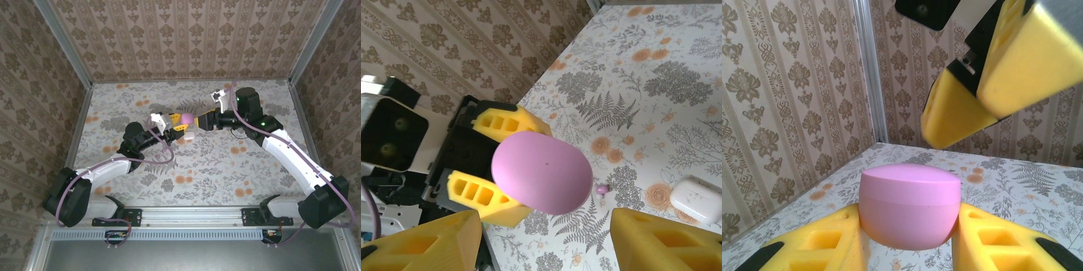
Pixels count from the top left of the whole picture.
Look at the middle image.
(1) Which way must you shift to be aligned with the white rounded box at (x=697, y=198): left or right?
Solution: right
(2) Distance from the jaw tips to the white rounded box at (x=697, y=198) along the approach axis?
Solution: 15.4 cm
